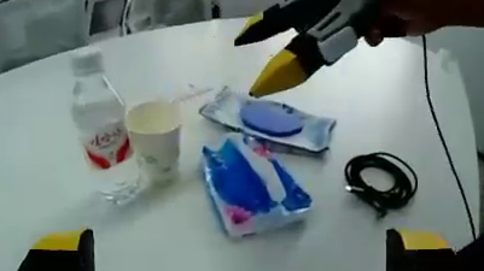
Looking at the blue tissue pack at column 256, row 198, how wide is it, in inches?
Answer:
Close to 3.8 in.
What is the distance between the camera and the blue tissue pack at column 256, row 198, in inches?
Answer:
The depth is 10.5 in.
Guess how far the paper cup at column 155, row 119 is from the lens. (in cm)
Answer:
Looks like 29.3 cm.
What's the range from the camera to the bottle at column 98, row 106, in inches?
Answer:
It's roughly 8.1 in from the lens.
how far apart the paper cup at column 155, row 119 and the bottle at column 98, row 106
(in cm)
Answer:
Close to 9.2 cm.
